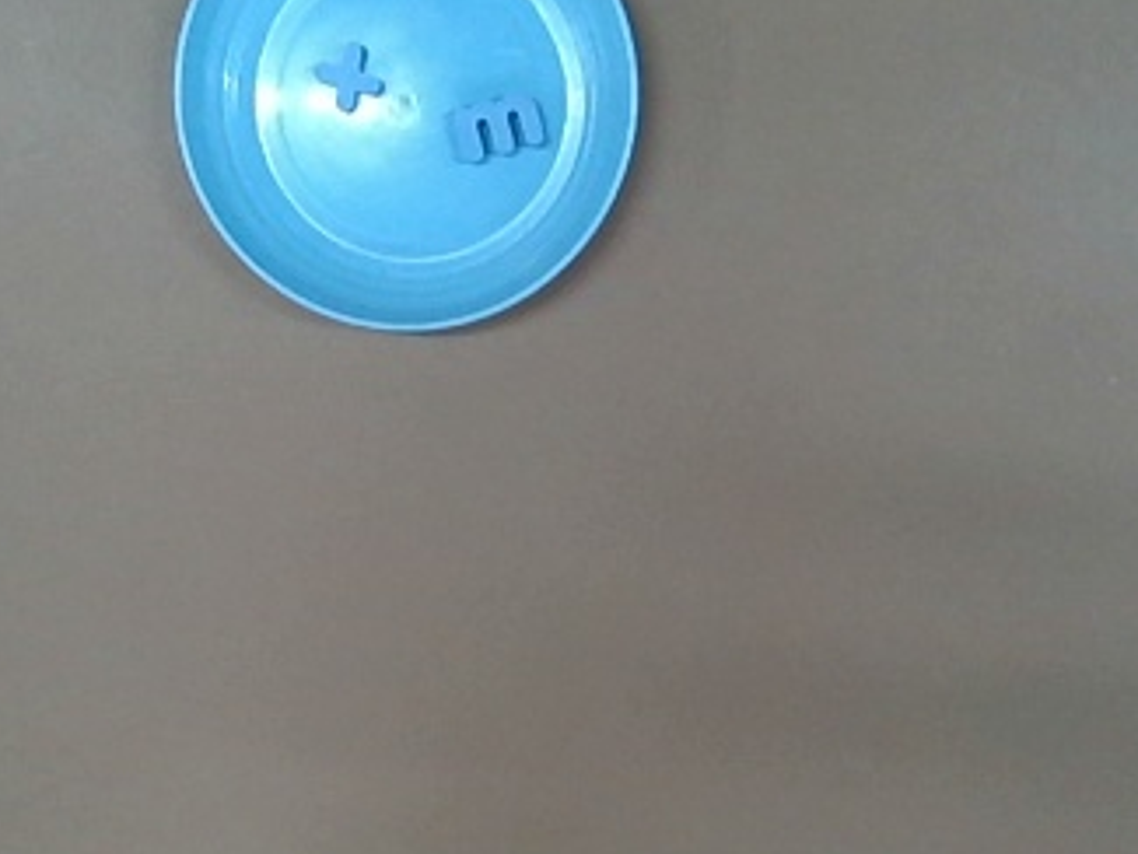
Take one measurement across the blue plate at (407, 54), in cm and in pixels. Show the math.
Physical span ~ 19.7 cm
Edges: (176, 92), (635, 92)
Span in pixels = 635 - 176 = 459 px
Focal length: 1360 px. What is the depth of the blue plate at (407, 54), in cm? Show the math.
Depth = focal length * physical span / span in pixels = 1360 * 19.7 / 459 = 58.4 cm
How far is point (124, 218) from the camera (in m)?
0.616
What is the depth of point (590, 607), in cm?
64.4
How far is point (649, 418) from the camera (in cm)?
62.7
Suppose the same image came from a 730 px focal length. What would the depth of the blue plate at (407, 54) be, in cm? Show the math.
Depth = focal length * physical span / span in pixels = 730 * 19.7 / 459 = 31.3 cm
